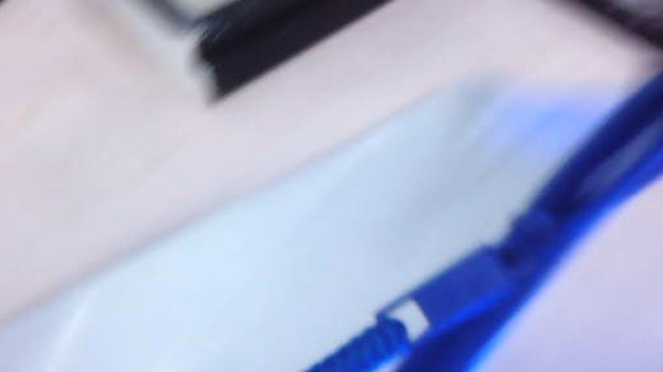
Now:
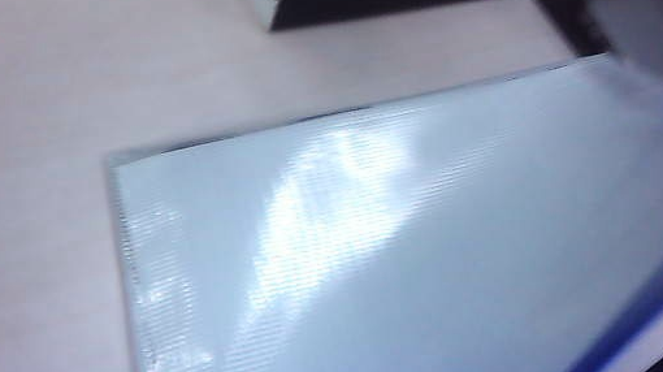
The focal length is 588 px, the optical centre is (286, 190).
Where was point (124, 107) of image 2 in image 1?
[90, 232]
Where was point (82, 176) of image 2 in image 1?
[65, 311]
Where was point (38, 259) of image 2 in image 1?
out of view
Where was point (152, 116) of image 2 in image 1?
[118, 230]
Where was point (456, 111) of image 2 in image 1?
[420, 107]
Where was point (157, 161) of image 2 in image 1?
[130, 272]
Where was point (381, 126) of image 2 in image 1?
[343, 154]
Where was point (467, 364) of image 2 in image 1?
[491, 370]
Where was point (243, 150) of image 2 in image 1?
[209, 230]
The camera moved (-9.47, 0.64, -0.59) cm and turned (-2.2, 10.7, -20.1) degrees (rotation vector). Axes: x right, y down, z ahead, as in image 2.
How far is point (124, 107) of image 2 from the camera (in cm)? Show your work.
Match in image 1: (90, 232)
Lens distortion: small
With the camera's turn undone = (90, 232) rotated by (2.2, -10.7, 20.1) degrees = (-38, 116)
Shift in x = -38 − 124 = -162 px
Pixels from centre = -38 − 286 = -324 px
Depth = (focal length × move right − pixels from centre × move ahead) / shift = (588 × (-9.47) − (-324) × (-0.59)) / (-162) = (-5568.36 − 191.16) / (-162) = -5759.52 / (-162) = 35.6 cm
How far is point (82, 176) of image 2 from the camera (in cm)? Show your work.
Match in image 1: (65, 311)
Lens distortion: small
With the camera's turn undone = (65, 311) rotated by (2.2, -10.7, 20.1) degrees = (-96, 188)
Shift in x = -96 − 82 = -178 px
Pixels from centre = -96 − 286 = -382 px
Depth = (focal length × move right − pixels from centre × move ahead) / shift = (588 × (-9.47) − (-382) × (-0.59)) / (-178) = (-5568.36 − 225.38) / (-178) = -5793.74 / (-178) = 32.5 cm
